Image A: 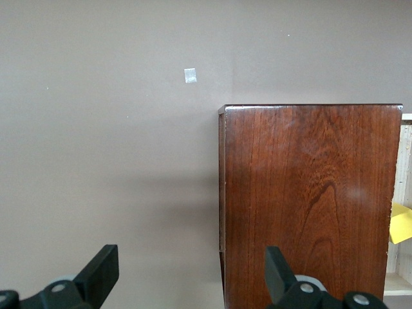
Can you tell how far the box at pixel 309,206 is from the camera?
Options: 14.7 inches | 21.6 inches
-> 14.7 inches
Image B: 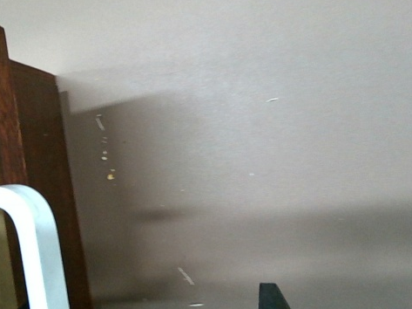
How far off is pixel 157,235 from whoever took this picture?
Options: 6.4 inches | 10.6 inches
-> 10.6 inches
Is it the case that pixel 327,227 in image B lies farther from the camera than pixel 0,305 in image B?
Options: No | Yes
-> Yes
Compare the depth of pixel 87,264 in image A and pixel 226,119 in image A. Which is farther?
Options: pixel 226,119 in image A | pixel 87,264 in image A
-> pixel 226,119 in image A
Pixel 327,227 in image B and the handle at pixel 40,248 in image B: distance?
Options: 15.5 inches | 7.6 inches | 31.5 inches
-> 7.6 inches
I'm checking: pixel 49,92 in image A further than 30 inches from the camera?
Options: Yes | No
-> No
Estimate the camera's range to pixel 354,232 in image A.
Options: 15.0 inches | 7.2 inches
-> 15.0 inches
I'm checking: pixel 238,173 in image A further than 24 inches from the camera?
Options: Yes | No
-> No
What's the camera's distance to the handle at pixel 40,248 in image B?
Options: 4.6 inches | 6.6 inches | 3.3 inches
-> 4.6 inches
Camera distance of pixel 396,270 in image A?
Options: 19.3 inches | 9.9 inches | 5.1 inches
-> 19.3 inches
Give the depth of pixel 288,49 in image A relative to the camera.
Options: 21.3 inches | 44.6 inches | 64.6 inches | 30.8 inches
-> 21.3 inches
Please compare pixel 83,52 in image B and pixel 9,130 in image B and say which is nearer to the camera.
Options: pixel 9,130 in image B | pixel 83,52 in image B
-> pixel 9,130 in image B
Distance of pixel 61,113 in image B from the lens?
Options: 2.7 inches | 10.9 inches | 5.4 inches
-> 10.9 inches
